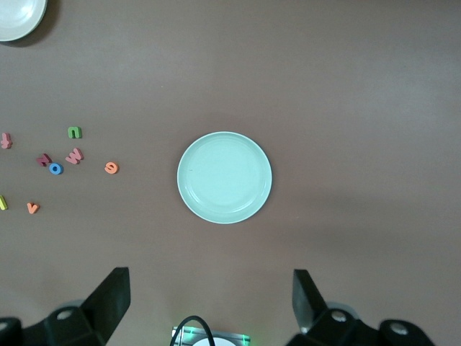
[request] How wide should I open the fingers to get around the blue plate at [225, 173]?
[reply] 19.8 cm.
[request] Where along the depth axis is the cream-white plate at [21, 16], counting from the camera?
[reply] 54.2 cm.
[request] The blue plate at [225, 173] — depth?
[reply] 60.3 cm.
